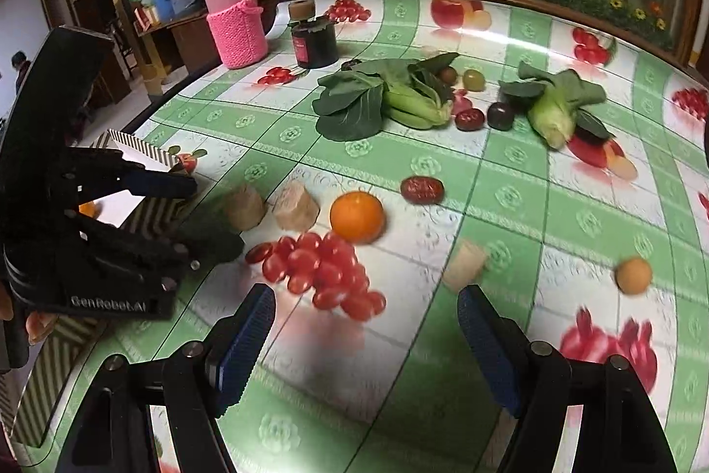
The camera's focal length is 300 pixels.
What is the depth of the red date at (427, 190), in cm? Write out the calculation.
Physical size ~ 2.9 cm
Opposite edges: (400, 190), (444, 190)
Apparent size = 444 - 400 = 44 px
Depth = focal length * physical size / apparent size = 300 * 2.9 / 44 = 19.8 cm
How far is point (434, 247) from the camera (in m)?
0.180
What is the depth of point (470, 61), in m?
0.343
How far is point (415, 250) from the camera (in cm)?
18.0
